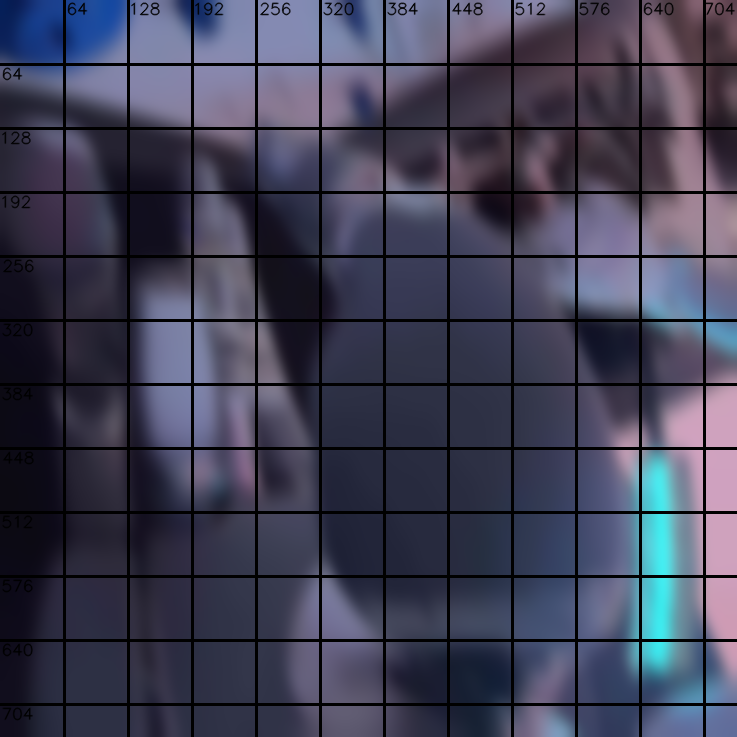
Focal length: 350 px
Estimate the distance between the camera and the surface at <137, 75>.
Estimated at 13.1 cm.
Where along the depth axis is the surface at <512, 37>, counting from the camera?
The camera is 28.4 cm from the surface at <512, 37>.
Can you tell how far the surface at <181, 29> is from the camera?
I'd estimate 12.0 cm.
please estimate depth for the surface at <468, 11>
The depth is 20.1 cm.
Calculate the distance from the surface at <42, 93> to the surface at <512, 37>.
Estimated: 41.3 cm.
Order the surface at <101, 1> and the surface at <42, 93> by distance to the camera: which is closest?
the surface at <101, 1>
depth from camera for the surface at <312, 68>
Somewhere near 21.0 cm.
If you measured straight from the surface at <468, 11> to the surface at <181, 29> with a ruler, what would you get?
Close to 21.0 cm.
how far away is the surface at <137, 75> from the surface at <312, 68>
Just about 12.8 cm.
